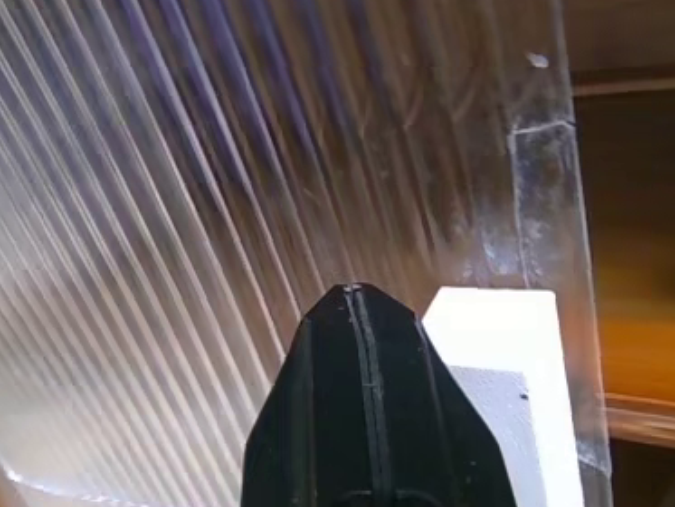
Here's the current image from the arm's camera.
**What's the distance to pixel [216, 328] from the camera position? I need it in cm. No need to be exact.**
20 cm.

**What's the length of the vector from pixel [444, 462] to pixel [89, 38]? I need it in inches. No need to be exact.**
5 in.

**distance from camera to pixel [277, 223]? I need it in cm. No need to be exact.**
17 cm.

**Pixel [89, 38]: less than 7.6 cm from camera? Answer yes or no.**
No.

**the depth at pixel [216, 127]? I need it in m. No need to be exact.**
0.16 m.

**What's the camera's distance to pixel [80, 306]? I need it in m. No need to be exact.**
0.23 m.

